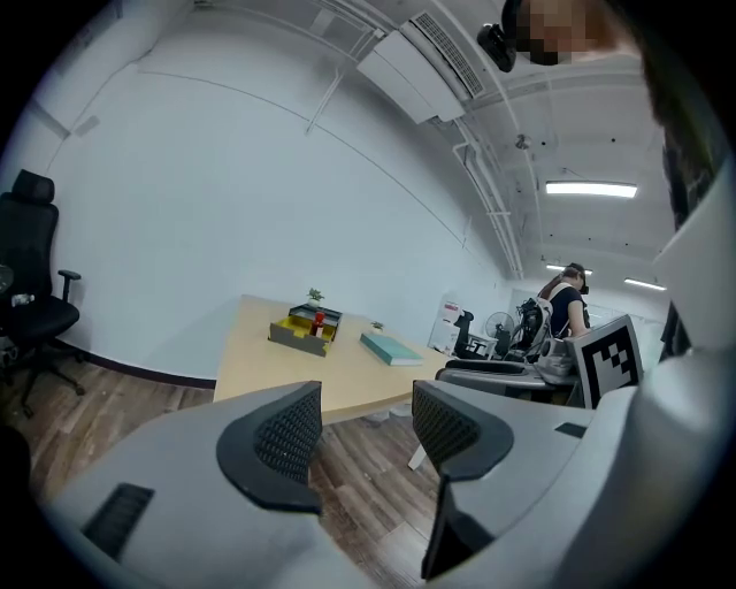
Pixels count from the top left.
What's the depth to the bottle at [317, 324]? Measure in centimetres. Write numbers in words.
Sixty centimetres
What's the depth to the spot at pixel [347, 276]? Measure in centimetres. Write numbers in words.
One hundred forty-seven centimetres
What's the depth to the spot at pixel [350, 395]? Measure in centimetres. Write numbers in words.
Thirty-six centimetres
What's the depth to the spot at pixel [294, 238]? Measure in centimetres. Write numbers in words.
One hundred sixteen centimetres
